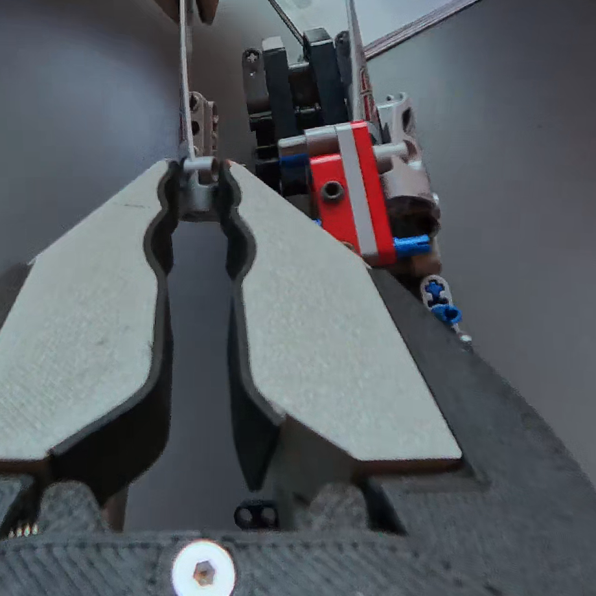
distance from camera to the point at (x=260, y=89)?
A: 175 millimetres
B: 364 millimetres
A: 175 millimetres
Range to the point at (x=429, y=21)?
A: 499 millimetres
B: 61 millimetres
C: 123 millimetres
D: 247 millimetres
D: 247 millimetres
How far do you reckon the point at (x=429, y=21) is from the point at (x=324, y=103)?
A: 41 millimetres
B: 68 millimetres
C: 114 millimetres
C: 114 millimetres
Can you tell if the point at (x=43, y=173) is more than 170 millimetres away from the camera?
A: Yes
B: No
A: Yes
